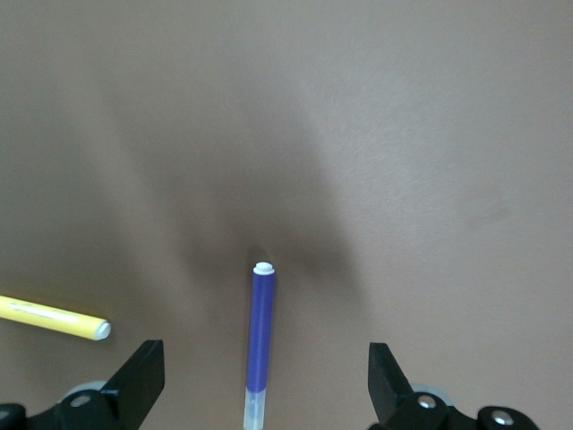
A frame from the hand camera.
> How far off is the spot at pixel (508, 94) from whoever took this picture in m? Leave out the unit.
0.219
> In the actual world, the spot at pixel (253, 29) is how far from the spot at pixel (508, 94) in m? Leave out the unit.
0.170
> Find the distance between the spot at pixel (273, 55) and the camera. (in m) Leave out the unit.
0.230
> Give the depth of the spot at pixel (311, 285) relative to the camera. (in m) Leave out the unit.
0.251
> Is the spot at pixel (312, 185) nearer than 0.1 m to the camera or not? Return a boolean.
False
